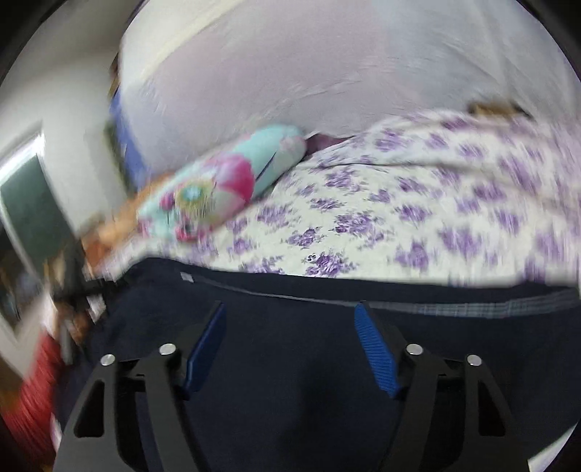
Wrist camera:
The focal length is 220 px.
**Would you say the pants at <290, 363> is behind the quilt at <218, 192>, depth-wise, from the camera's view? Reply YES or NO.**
NO.

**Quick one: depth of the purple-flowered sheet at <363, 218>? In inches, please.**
About 12.9 in.

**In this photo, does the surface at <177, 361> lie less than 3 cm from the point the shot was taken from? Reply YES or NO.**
NO.

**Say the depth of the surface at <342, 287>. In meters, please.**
About 0.220 m.

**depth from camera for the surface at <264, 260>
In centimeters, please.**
About 31.1 cm.

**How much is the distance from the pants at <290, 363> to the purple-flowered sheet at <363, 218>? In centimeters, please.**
About 23.8 cm.

